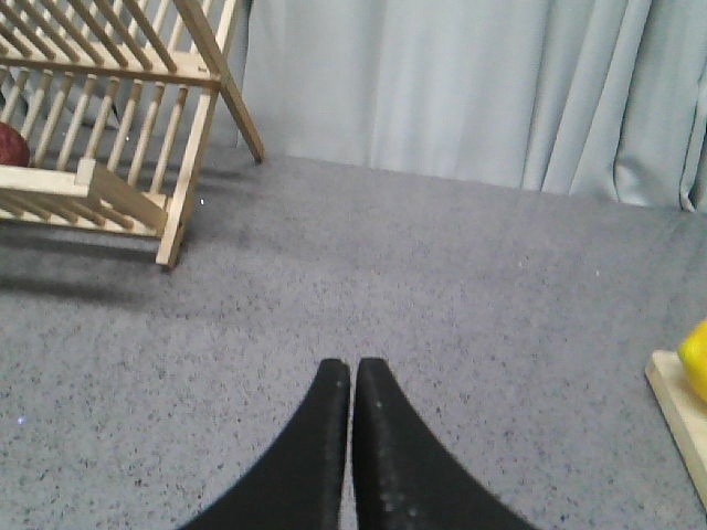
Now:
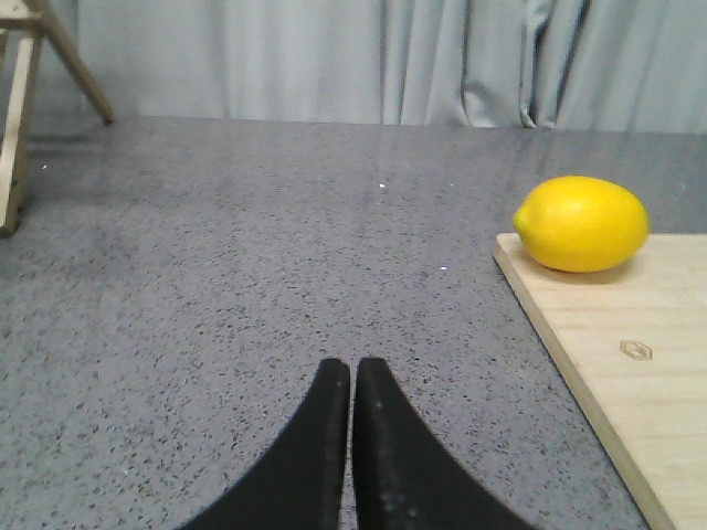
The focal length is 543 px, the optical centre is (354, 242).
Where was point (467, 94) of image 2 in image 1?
[620, 168]
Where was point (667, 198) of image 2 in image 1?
out of view
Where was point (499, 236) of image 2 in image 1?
[656, 354]
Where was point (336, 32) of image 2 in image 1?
[489, 95]
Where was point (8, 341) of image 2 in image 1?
[162, 382]
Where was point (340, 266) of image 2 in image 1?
[474, 356]
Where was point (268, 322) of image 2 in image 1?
hidden
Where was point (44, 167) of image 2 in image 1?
[202, 202]
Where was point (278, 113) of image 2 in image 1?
[417, 166]
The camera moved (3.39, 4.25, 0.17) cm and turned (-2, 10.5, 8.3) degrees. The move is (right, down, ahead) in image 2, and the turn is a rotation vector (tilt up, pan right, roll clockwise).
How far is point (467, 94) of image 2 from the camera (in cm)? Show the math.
Same point in image 1: (620, 168)
Lens distortion: small
Without the rotation = (620, 168) rotated by (2, -10.5, -8.3) degrees = (494, 126)
Parallax in y = 126 − 94 = 32 px
Pixels from centre = 126 − 242 = -116 px
Depth = (focal length × move down − pixels from centre × move ahead) / parallax = (543 × 4.25 − (-116) × 0.17) / 32 = (2307.75 − (-19.72)) / 32 = 2327.47 / 32 = 72.7 cm
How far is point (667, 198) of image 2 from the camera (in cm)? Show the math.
Same point in image 1: out of view, so can't triangulate
Depth ≈ 55.2 cm
